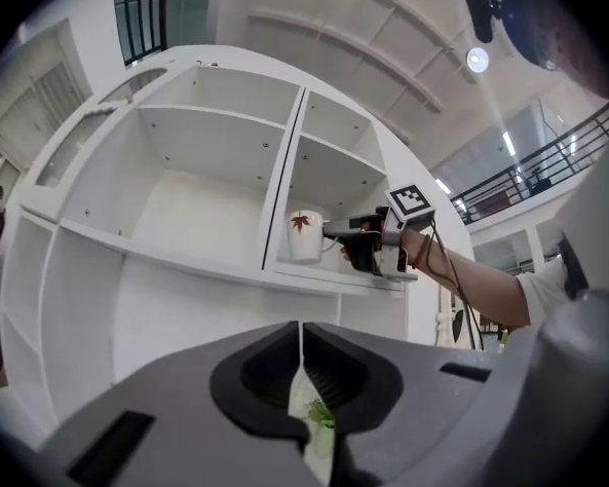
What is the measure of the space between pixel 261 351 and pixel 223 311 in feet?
1.27

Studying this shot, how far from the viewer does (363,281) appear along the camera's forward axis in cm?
25.0

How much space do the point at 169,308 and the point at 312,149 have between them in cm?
55.1

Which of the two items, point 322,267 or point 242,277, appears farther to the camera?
point 322,267

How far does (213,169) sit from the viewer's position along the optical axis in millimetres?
420

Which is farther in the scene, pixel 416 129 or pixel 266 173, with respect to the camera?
pixel 416 129

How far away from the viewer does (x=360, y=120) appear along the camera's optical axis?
0.49 m

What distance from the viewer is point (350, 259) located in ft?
0.95

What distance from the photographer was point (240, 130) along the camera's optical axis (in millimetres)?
302

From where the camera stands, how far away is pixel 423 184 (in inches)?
42.77

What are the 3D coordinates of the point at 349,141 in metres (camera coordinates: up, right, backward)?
(0.443, 0.195, -0.590)

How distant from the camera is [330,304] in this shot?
48.0 cm

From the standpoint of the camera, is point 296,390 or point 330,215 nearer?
point 296,390

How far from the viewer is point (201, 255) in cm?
39.4

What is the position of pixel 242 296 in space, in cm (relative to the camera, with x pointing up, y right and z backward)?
(-14.6, -17.1, -39.7)

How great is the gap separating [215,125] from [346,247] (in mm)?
406

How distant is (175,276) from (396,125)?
217.43 inches

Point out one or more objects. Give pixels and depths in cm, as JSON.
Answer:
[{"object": "cup", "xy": [303, 236], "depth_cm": 28.0}]
